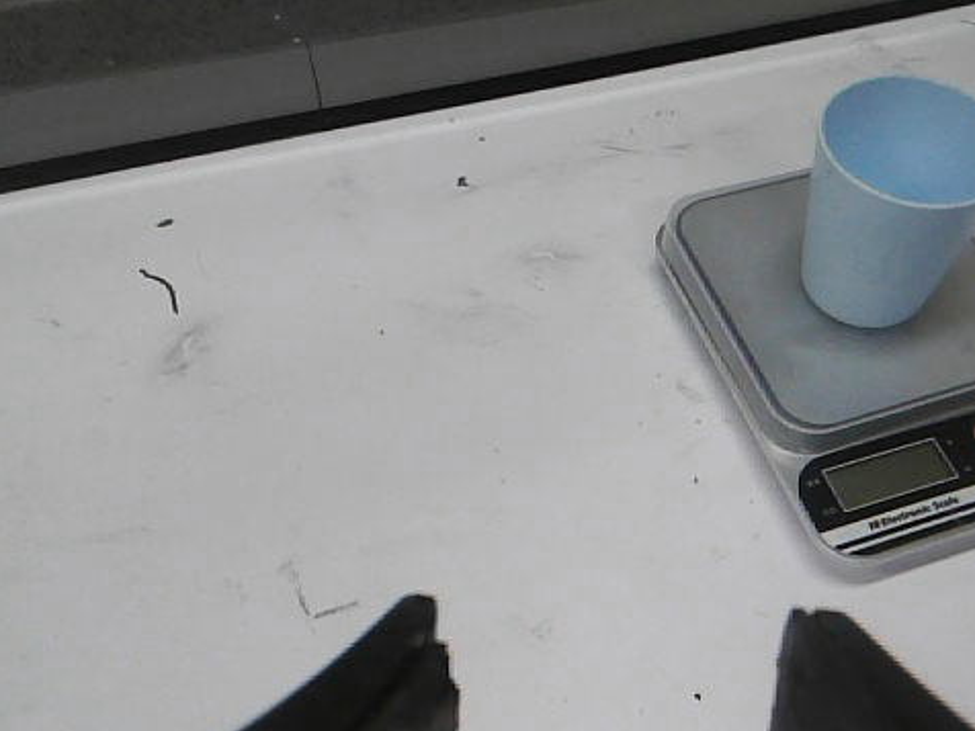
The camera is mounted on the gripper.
[request] A puck slides from the pale blue cup horizontally toward the right border of the image. Will it go over the image's central vertical line?
[reply] no
[request] Hit the pale blue cup sideways toward the nearest side edge of the frame. Which way is that, right or left?
[reply] right
